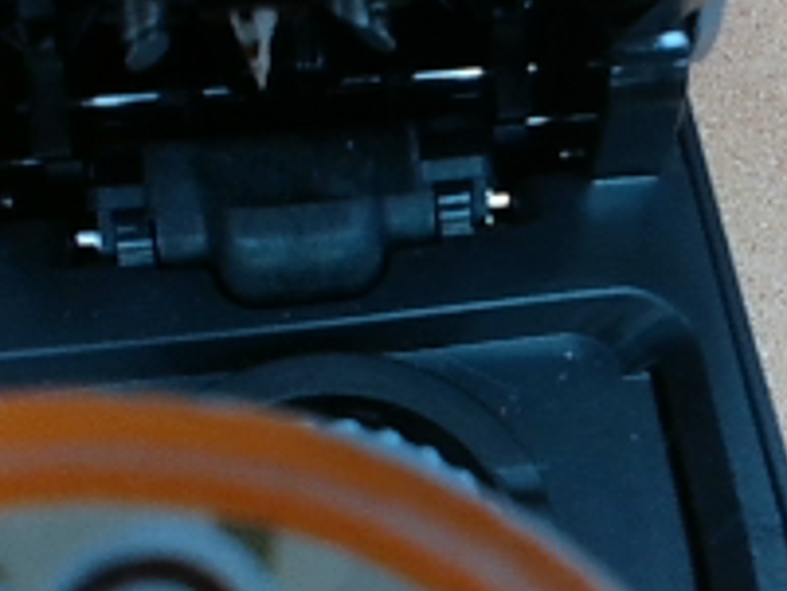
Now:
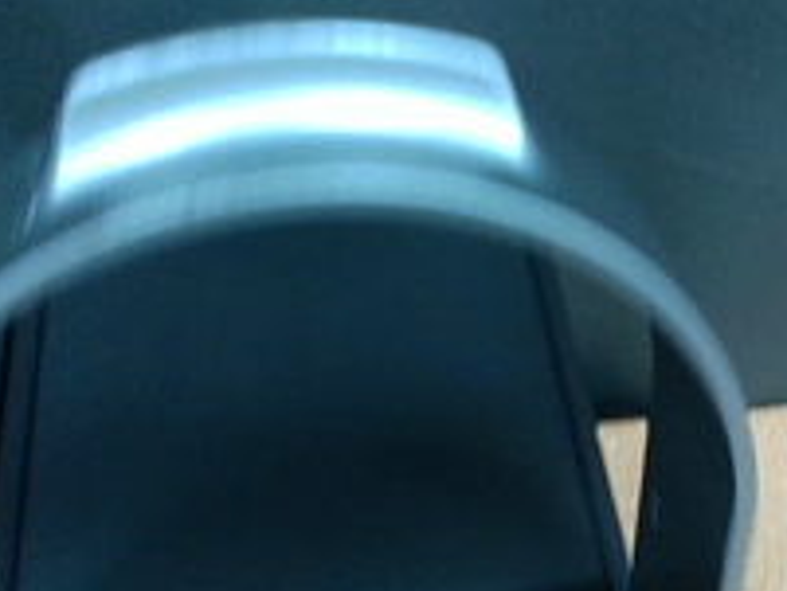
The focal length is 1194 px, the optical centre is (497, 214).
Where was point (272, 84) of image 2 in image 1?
out of view
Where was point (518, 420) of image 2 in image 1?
out of view
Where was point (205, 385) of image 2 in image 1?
out of view
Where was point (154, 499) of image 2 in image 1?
out of view
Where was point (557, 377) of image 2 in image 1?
out of view
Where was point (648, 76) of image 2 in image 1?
out of view
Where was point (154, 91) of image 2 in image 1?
out of view
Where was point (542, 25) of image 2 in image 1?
out of view
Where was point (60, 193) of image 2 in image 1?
out of view
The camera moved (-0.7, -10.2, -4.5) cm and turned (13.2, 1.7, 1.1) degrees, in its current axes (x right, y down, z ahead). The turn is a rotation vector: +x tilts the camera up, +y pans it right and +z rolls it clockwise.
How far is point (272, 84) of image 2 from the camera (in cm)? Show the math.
In image 1: out of view, so can't triangulate
Estimated depth ≈ 13.5 cm
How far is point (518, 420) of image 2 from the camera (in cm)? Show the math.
In image 1: out of view, so can't triangulate
Estimated depth ≈ 25.2 cm
